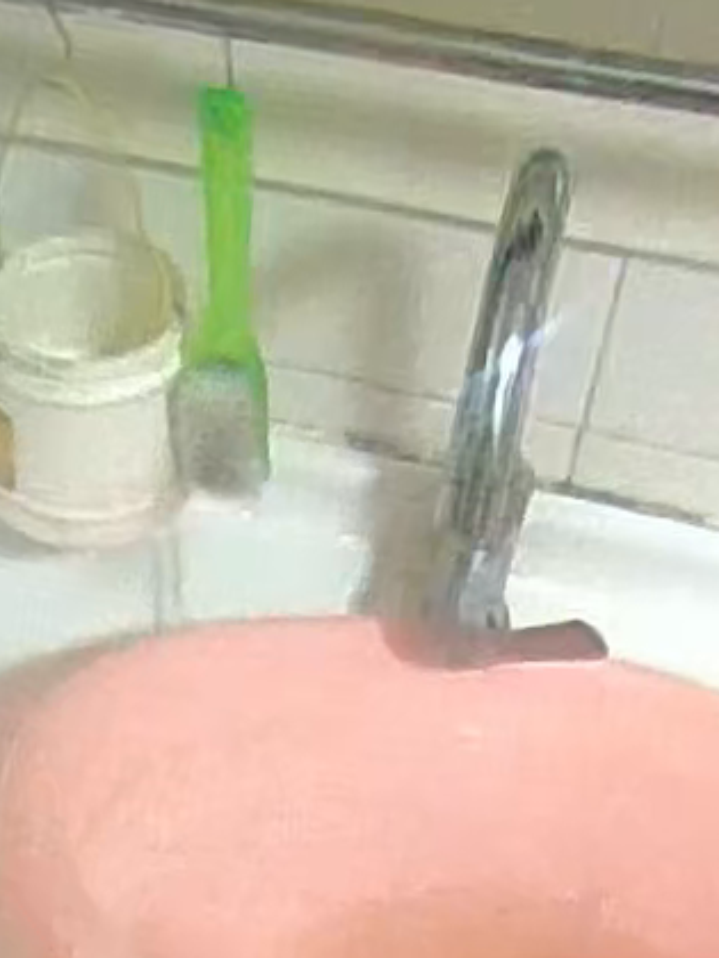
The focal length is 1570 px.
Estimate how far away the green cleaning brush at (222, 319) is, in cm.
73.0
